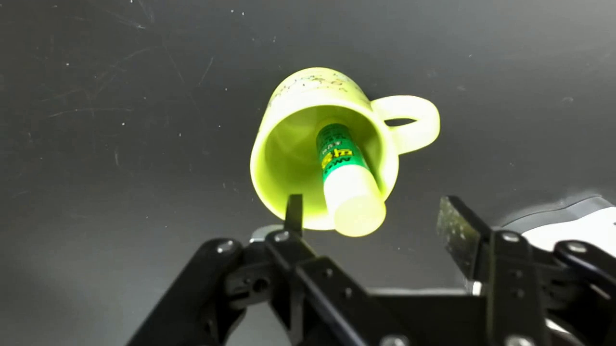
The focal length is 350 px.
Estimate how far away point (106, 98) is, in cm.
28.2
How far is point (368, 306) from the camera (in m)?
0.080
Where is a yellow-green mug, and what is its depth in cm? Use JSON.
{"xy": [317, 94], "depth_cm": 20.1}
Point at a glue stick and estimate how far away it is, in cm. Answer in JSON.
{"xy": [353, 200], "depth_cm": 18.9}
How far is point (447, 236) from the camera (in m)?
0.163
